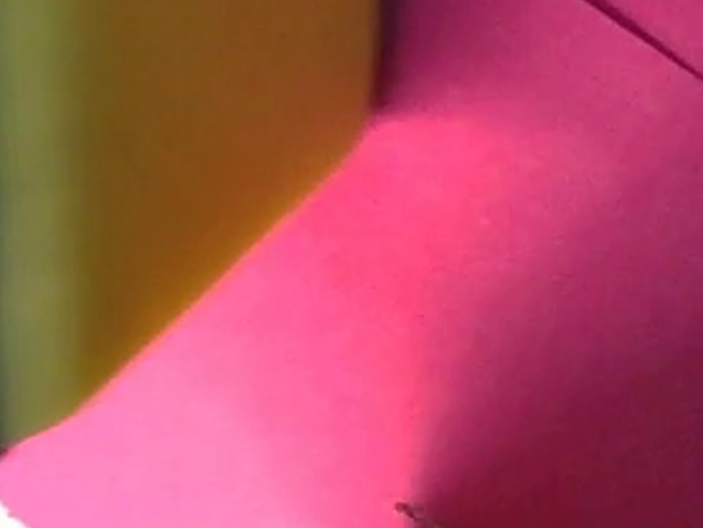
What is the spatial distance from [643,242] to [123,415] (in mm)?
62

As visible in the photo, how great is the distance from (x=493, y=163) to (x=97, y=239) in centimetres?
3.7

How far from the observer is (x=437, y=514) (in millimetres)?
95

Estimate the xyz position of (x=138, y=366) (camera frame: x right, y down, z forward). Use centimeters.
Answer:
(-2.3, 1.1, 10.9)

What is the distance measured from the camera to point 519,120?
0.08 m

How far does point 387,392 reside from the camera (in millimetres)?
94

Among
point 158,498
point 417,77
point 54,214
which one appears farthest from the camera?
point 158,498

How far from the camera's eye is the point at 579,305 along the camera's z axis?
81 millimetres

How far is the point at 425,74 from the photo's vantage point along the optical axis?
81 millimetres

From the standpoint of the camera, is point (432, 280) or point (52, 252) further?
point (432, 280)

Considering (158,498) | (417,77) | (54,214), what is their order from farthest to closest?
(158,498)
(417,77)
(54,214)

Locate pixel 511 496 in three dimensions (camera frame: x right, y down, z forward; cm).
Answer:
(1.5, 2.1, 9.1)

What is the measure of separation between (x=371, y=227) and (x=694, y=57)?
0.03 metres

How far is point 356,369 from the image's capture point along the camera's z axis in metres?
0.09

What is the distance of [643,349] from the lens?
8.0cm

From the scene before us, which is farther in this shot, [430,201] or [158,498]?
[158,498]

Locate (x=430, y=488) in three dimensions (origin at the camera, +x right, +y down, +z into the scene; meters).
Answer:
(0.008, 0.021, 0.095)

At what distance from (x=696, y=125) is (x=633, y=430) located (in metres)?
0.03

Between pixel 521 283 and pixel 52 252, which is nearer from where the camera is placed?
pixel 52 252

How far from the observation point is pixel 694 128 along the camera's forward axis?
72 mm

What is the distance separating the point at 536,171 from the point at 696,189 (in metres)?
0.01

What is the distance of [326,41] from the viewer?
0.233ft

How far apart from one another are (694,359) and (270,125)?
0.127 feet
